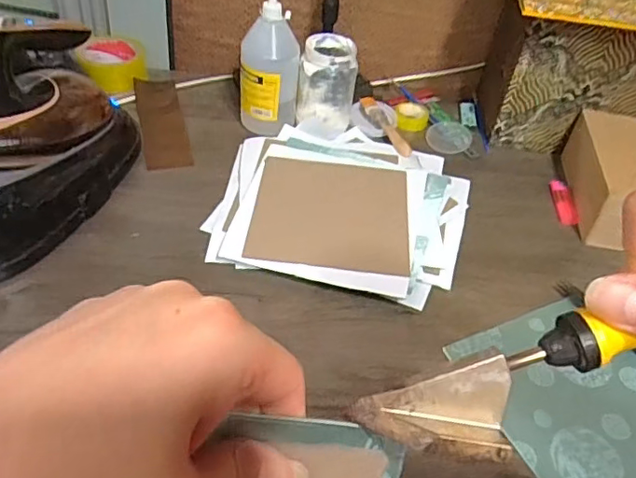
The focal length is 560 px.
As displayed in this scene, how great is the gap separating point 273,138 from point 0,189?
34.1 cm

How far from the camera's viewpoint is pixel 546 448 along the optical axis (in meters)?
0.491

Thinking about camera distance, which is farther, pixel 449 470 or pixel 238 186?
pixel 238 186

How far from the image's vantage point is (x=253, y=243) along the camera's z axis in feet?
2.051

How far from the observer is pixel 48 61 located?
0.793 meters

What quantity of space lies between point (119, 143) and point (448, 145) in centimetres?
44.5

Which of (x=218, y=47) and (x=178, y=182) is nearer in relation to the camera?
(x=178, y=182)

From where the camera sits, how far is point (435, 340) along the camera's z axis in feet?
1.805

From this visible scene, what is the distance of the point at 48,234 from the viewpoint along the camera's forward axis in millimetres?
583

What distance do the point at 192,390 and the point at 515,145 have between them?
778 millimetres

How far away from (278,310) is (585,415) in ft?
1.002

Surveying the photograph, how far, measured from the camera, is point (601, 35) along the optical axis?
703mm

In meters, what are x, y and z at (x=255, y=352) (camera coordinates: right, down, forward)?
(-0.018, 0.033, 0.164)

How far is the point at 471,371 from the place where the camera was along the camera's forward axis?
19.7cm

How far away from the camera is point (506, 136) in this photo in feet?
2.692

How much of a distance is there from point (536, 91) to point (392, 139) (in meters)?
0.204

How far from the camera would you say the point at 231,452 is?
0.598 ft

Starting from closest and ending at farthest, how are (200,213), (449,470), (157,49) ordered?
(449,470) < (200,213) < (157,49)

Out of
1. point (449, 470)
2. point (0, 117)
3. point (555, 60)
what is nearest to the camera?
point (449, 470)

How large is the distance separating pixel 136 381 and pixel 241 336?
3.1 cm

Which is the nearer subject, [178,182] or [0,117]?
[0,117]

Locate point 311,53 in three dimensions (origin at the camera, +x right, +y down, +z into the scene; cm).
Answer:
(-0.8, -24.0, 73.3)

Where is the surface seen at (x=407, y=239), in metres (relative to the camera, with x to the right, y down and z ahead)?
(0.102, 0.001, 0.640)
